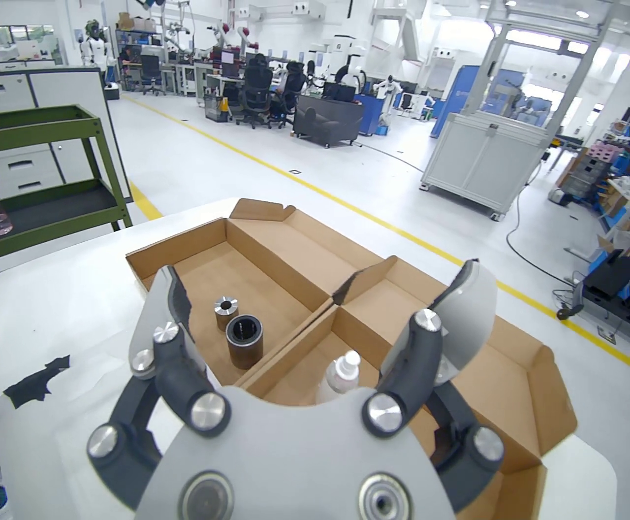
Q1. Tell me if the spot at pixel (369, 361) is nearer to the camera than 30 centimetres. Write 1 for yes and 0 for no.
A1. 0

Q2. From the spot at pixel (127, 27), how far is the spot at pixel (543, 457)? A rough figure will do. Spell it out.
A2. seven hundred fifty-four centimetres

Q3. Distance of the small metal cylinder located at (227, 310) from the lens? A rough figure will do. Spell it out.
A3. thirty-eight centimetres

Q4. Tell me the distance from the viewpoint to the spot at pixel (60, 298). A rough figure will do. Spell it out.
A4. forty-one centimetres

Q5. What distance separates the spot at pixel (300, 100) from the camera? A rough figure will do. Spell it out.
A5. three hundred forty-two centimetres

Q6. Which one's further back, the spot at pixel (127, 27) or the spot at pixel (543, 457)?
A6. the spot at pixel (127, 27)

